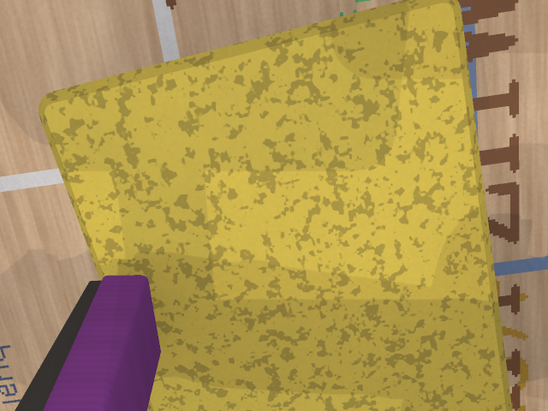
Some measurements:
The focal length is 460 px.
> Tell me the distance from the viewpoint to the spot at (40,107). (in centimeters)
~8.0 cm
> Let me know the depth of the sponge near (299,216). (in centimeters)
~8.4 cm
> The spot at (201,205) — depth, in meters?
~0.083 m
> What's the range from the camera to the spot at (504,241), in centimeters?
~11.3 cm
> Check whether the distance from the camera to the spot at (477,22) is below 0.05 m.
no
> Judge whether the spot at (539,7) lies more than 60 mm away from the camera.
yes
